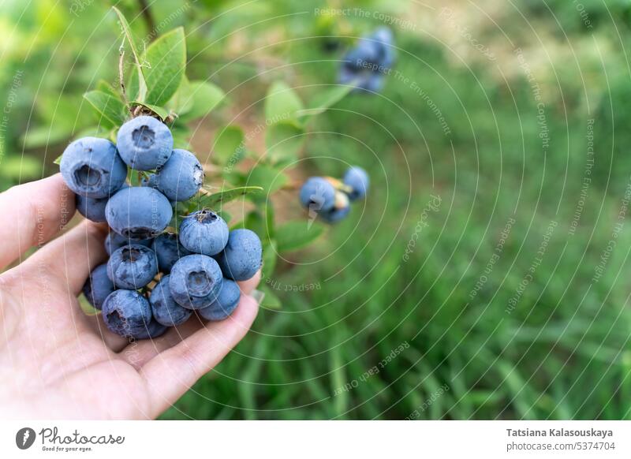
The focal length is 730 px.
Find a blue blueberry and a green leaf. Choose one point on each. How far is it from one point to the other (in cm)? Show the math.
Blue blueberry: at (138, 212), depth ~ 20.1 cm
Green leaf: at (136, 57), depth ~ 20.0 cm
Difference across the image ~ 4.2 cm
Depth difference = 20.1 - 20.0 = 0.1 cm
Total distance = sqrt(difference across the image**2 + depth difference**2) = sqrt(4.2**2 + 0.1**2) = 4.2 cm
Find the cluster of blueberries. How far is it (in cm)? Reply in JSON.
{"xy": [146, 236], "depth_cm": 21.3}
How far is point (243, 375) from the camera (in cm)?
31.0
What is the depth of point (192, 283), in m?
0.210
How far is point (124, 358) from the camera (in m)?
0.249
